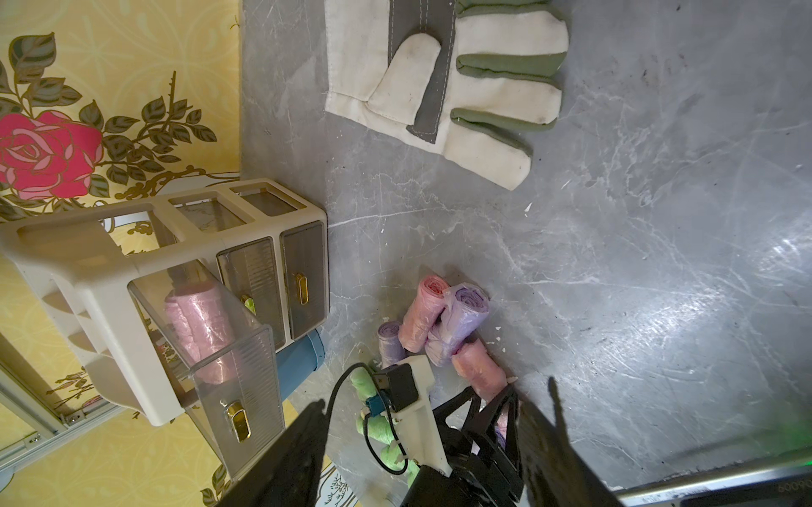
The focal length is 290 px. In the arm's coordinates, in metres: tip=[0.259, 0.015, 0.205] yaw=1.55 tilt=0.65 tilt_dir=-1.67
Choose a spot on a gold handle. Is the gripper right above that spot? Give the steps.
Gold handle: at (300, 277)
Where the gripper would land: (562, 237)
Gap right in the image ≈ -0.322 m
Gap up in the image ≈ -0.116 m
Image right, in the arm's axes = (cos(yaw), sin(yaw)) = (cos(1.55), sin(1.55)) = (0.021, 1.000)
Image up, in the arm's axes = (-sin(yaw), cos(yaw)) = (-1.000, 0.021)
Move = gap right × image right + gap up × image up = -0.322 × (0.021, 1.000) + (-0.116) × (-1.000, 0.021) = (0.109, -0.324) m
New position = tip + move = (0.259, 0.015) + (0.109, -0.324) = (0.368, -0.309) m
Distance to move = √(0.109² + (-0.324)²) = 0.342 m
Lined up (within 0.02 m)? 0.342 ≥ 0.02, so no
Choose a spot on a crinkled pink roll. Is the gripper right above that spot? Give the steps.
Crinkled pink roll: at (426, 307)
Where the gripper would land: (562, 237)
Gap right in the image ≈ -0.113 m
Gap up in the image ≈ -0.094 m
Image right, in the arm's axes = (cos(yaw), sin(yaw)) = (cos(1.55), sin(1.55)) = (0.021, 1.000)
Image up, in the arm's axes = (-sin(yaw), cos(yaw)) = (-1.000, 0.021)
Move = gap right × image right + gap up × image up = -0.113 × (0.021, 1.000) + (-0.094) × (-1.000, 0.021) = (0.092, -0.115) m
New position = tip + move = (0.259, 0.015) + (0.092, -0.115) = (0.351, -0.100) m
Distance to move = √(0.092² + (-0.115)²) = 0.147 m
Lined up (within 0.02 m)? 0.147 ≥ 0.02, so no
